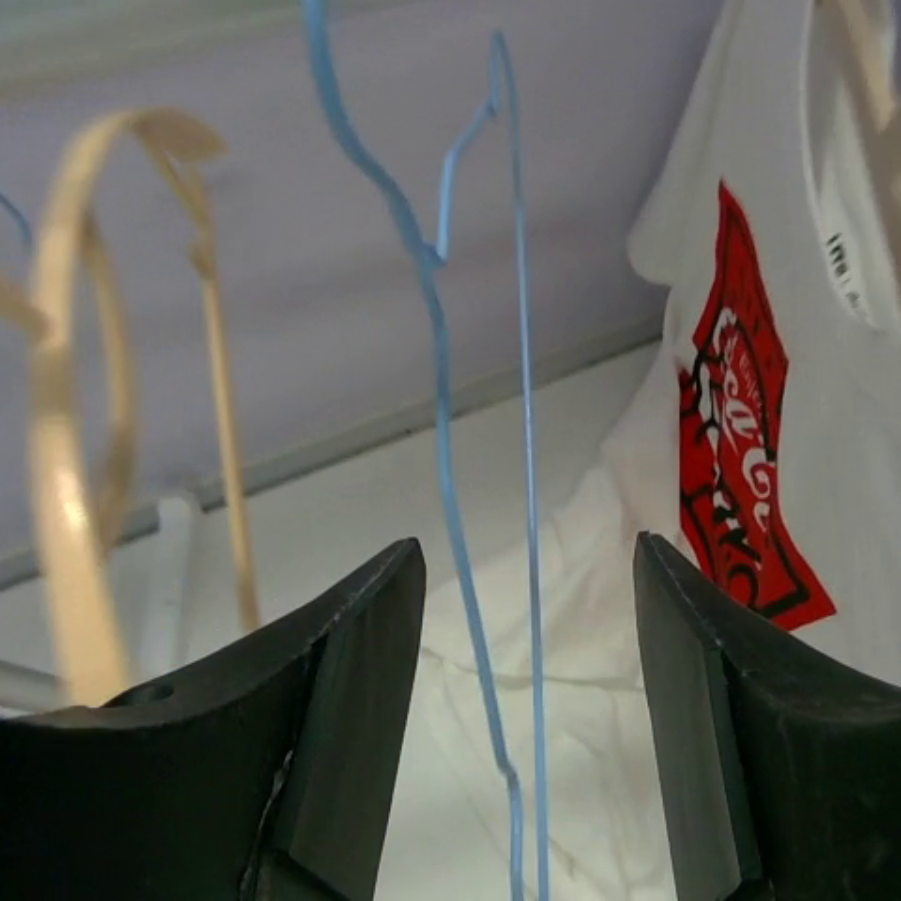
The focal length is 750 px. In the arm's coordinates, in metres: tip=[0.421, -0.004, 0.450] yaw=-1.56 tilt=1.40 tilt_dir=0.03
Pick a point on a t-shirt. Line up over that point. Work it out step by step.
T-shirt: pixel (802, 442)
Spot straight below the gripper: (618, 785)
Gap right in the image ≈ 0.095 m
Gap up in the image ≈ 0.105 m
Image right, in the arm's axes = (cos(yaw), sin(yaw)) = (cos(-1.56), sin(-1.56)) = (0.011, -1.000)
Image up, in the arm's axes = (-sin(yaw), cos(yaw)) = (1.000, 0.011)
Move = gap right × image right + gap up × image up = 0.095 × (0.011, -1.000) + 0.105 × (1.000, 0.011) = (0.106, -0.094) m
New position = tip + move = (0.421, -0.004) + (0.106, -0.094) = (0.527, -0.098) m
Length of the move = √(0.106² + (-0.094)²) = 0.142 m
Lined up before moving (within 0.02 m)? 0.142 ≥ 0.02, so no
